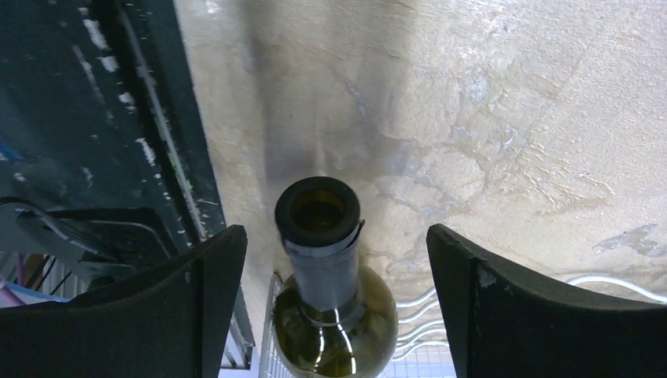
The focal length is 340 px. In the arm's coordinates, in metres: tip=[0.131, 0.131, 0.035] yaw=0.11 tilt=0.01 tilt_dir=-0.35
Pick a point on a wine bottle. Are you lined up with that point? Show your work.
Wine bottle: pixel (334, 306)
Spot straight below the gripper: (336, 229)
Offset right in the picture: about -0.001 m
Offset up in the picture: about -0.024 m
Picture right, in the arm's axes = (cos(yaw), sin(yaw)) = (cos(0.11), sin(0.11)) = (0.994, 0.110)
Picture up, in the arm's axes = (-sin(yaw), cos(yaw)) = (-0.110, 0.994)
Move = offset right * picture right + offset up * picture up = -0.001 * (0.994, 0.110) + (-0.024) * (-0.110, 0.994) = (0.002, -0.024) m
Goal = tip + move = (0.131, 0.131) + (0.002, -0.024) = (0.133, 0.107) m
Length of the move = sqrt(0.002^2 + (-0.024)^2) = 0.024 m
Lined up (within 0.02 m)? 0.024 >= 0.02, so no
